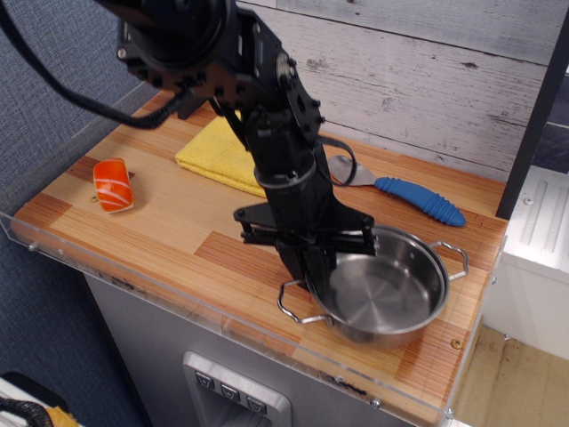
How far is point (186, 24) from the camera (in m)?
0.208
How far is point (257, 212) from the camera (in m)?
0.387
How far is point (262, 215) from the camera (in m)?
0.383
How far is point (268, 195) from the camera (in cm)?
35.2
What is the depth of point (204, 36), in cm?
21.3
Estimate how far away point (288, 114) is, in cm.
32.2
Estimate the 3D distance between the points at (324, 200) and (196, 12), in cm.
18.8
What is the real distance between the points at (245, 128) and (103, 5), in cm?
13.0
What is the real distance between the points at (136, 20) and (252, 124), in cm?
12.5
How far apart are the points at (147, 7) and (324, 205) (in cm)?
21.2
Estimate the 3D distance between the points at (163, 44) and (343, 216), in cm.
18.2
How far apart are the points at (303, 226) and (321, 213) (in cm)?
1.7
